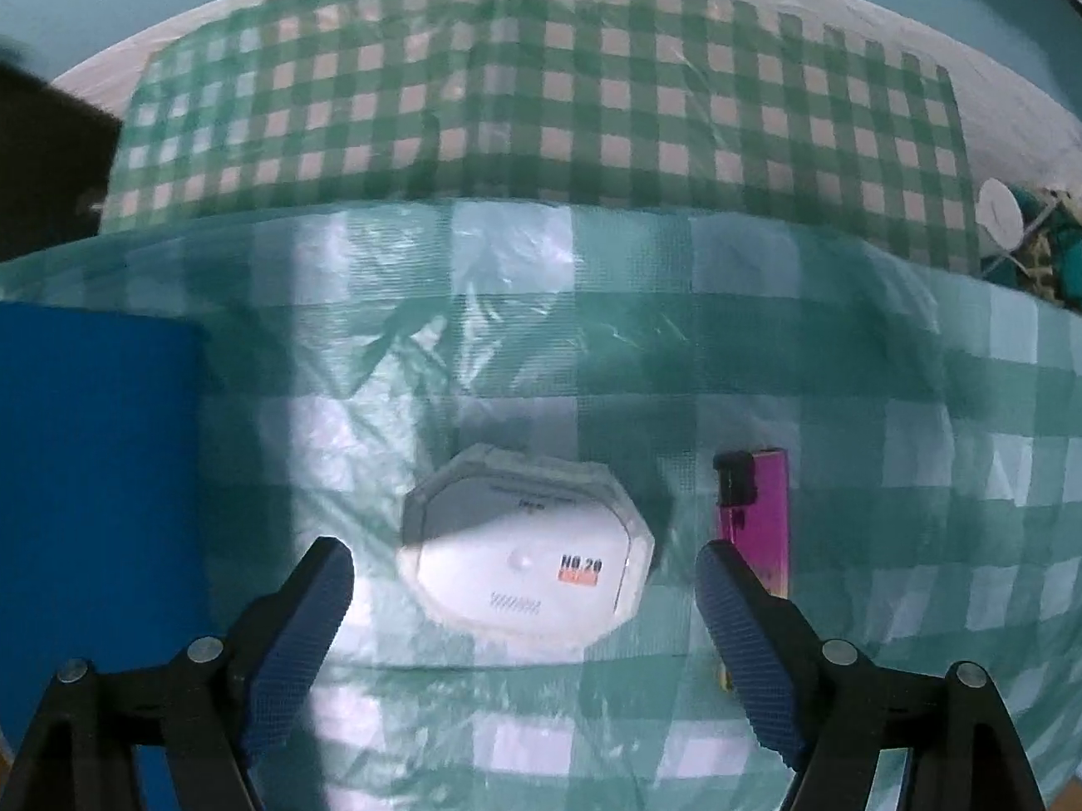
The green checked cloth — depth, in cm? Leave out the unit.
14.4

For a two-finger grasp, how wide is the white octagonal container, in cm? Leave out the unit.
6.7

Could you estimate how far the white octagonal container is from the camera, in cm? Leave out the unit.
13.0

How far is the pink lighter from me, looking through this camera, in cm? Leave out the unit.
13.4

